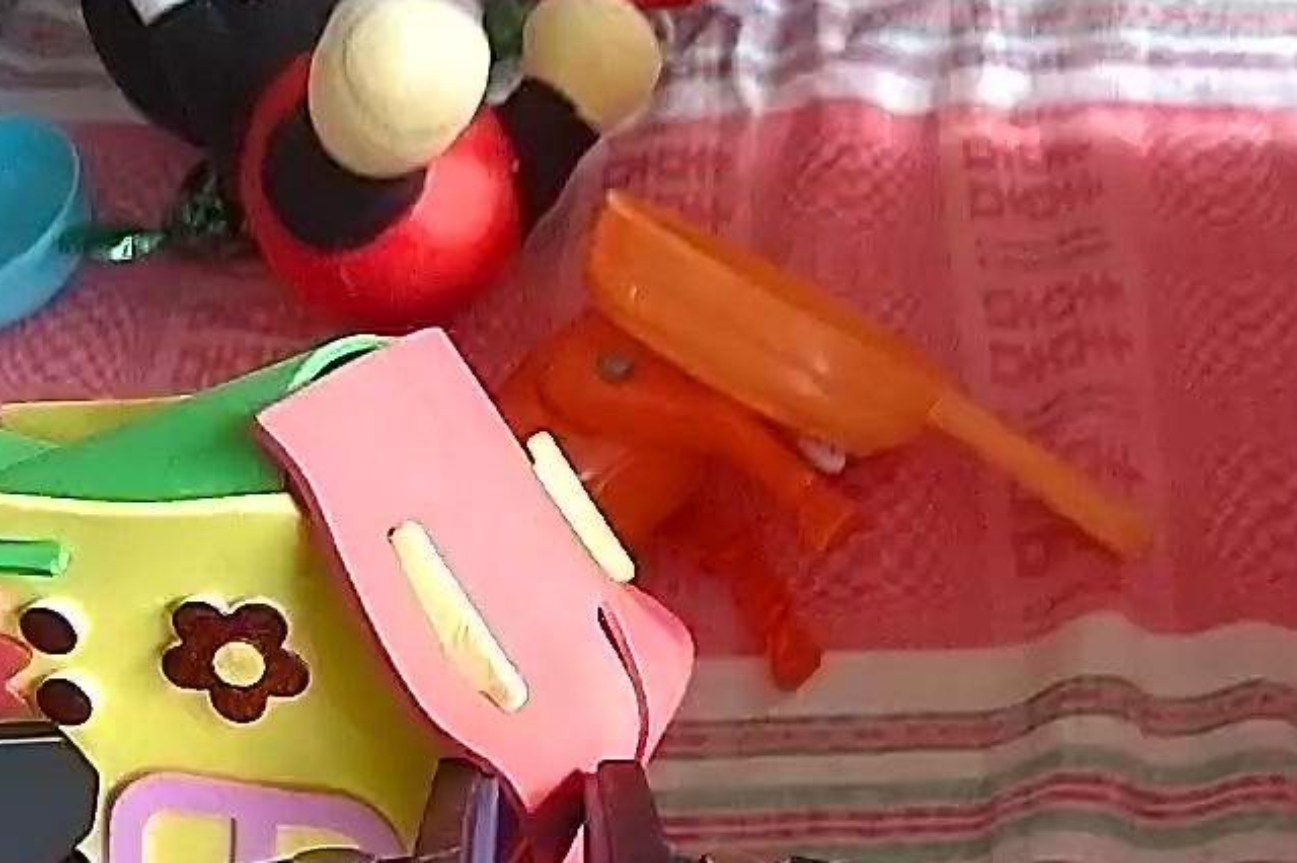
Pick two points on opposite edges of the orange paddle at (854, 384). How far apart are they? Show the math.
Real span: about 14.4 cm
Endpoints: (589, 245), (1149, 539)
Apparent span = sqrt((1149 - 589)^2 + (539 - 245)^2) = 632 px
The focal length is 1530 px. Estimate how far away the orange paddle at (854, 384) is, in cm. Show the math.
Distance from the camera = focal length * real span / apparent span = 1530 * 14.4 / 632 = 34.9 cm
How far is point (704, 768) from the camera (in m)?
0.319
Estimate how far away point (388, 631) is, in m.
0.139
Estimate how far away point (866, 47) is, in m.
0.436
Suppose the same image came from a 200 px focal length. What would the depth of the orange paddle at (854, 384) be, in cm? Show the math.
Distance from the camera = focal length * real span / apparent span = 200 * 14.4 / 632 = 4.6 cm
